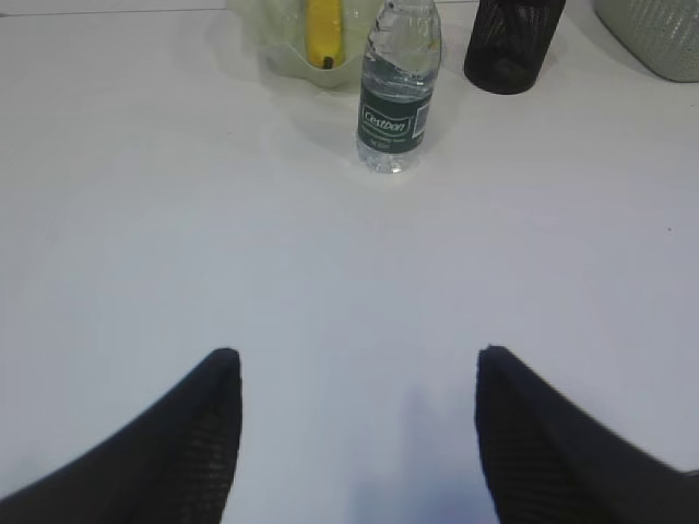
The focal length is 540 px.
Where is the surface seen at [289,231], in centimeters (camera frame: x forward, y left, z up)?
(43.4, 4.8, 1.0)

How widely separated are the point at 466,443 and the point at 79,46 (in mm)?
547

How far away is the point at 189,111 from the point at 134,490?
497mm

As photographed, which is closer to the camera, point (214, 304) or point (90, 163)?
point (214, 304)

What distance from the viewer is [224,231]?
1.412 feet

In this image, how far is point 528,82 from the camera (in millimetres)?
564

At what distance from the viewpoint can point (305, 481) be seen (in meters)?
0.318

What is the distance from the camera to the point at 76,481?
7.0cm

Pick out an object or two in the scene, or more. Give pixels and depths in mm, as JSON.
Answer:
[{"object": "bottle", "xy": [398, 94], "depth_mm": 417}]

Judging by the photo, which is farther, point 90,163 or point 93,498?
point 90,163

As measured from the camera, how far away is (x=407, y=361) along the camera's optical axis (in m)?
0.369

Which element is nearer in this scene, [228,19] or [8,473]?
[8,473]

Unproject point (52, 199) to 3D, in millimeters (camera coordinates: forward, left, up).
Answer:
(442, 242, 37)

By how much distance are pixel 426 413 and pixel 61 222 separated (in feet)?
1.034

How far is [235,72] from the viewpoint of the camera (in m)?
0.563

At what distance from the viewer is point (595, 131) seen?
0.538 metres

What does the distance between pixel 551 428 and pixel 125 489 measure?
6.2cm

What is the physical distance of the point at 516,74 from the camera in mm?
551
